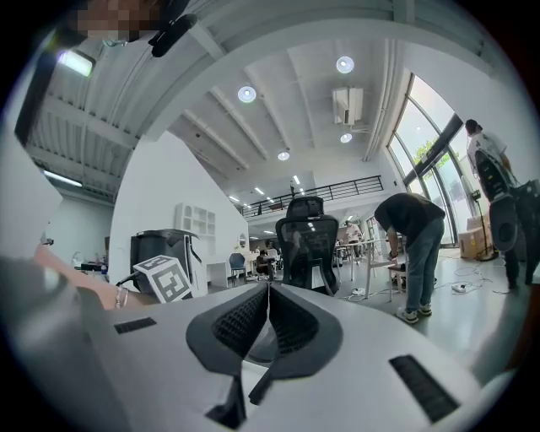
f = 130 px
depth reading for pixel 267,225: 6.83 metres
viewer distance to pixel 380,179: 4.72 metres
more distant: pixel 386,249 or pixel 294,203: Pixel 386,249
